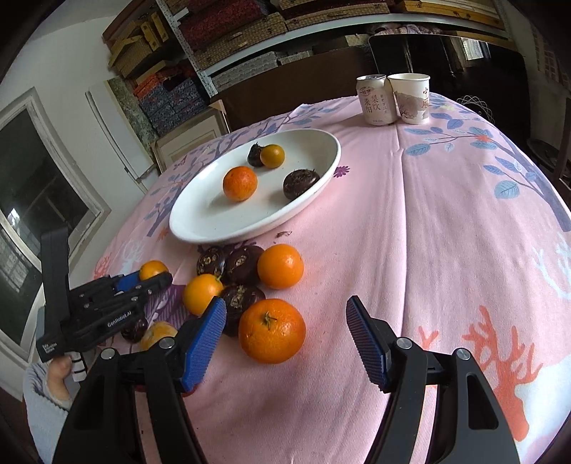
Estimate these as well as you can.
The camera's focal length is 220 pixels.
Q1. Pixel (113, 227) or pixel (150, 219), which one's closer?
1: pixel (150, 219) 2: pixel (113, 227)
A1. 1: pixel (150, 219)

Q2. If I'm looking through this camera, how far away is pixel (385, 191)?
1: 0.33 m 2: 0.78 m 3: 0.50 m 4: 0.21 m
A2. 4: 0.21 m

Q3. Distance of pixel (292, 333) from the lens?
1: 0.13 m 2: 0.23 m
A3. 1: 0.13 m

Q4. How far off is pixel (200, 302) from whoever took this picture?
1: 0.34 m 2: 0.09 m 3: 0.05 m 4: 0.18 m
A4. 4: 0.18 m

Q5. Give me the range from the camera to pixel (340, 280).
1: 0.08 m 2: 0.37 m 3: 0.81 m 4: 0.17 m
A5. 4: 0.17 m

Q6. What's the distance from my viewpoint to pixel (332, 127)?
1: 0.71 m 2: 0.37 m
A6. 2: 0.37 m

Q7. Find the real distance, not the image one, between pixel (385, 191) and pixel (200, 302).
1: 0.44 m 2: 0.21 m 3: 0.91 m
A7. 2: 0.21 m

